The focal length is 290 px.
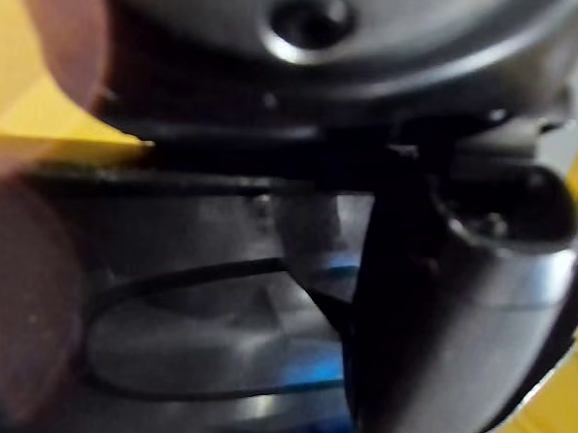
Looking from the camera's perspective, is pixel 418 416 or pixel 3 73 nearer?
pixel 418 416

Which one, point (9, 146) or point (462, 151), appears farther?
point (9, 146)

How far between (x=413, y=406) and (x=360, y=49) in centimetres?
6.8

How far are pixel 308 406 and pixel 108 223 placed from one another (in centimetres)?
11.0

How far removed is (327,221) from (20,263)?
10.2cm

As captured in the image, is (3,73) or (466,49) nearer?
(466,49)

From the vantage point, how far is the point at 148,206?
0.104 metres

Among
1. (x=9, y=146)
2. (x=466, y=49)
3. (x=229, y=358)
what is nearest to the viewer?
(x=466, y=49)

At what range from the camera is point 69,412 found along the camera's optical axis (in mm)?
113

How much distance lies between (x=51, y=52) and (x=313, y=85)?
0.042 m

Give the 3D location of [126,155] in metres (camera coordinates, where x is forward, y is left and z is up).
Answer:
(0.096, 0.050, 0.019)

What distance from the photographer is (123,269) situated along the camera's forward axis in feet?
0.362

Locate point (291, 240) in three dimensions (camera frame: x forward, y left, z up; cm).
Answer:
(11.4, -0.1, -1.0)

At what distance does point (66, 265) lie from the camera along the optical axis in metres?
0.105

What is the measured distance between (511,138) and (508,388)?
0.046 metres

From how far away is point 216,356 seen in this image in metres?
0.121

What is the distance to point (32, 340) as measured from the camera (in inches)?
4.03

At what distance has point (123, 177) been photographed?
0.321 ft

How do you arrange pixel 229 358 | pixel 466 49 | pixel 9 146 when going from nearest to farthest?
1. pixel 466 49
2. pixel 9 146
3. pixel 229 358

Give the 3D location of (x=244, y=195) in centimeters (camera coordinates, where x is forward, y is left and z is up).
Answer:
(10.7, 1.6, 0.7)

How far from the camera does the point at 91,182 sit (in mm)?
98

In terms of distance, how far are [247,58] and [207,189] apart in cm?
6.3

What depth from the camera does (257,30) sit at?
4.3 cm
